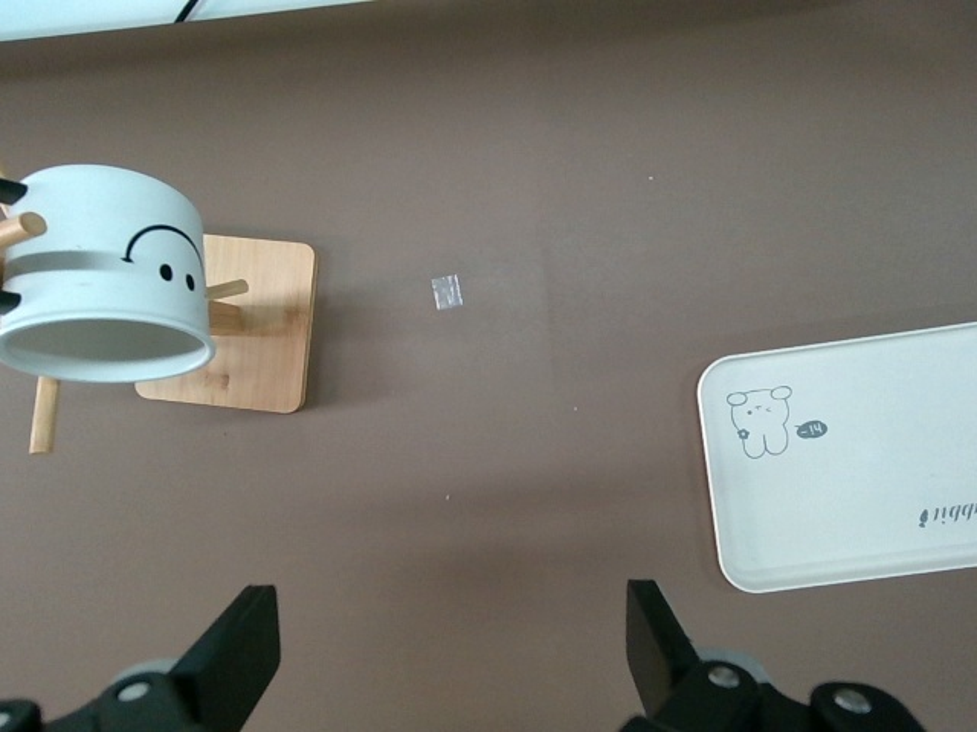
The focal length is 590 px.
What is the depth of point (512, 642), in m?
0.553
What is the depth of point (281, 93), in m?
0.559
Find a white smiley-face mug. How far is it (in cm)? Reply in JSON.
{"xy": [110, 285], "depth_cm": 27.0}
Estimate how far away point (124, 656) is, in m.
0.567
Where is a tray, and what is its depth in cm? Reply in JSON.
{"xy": [843, 443], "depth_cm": 53.9}
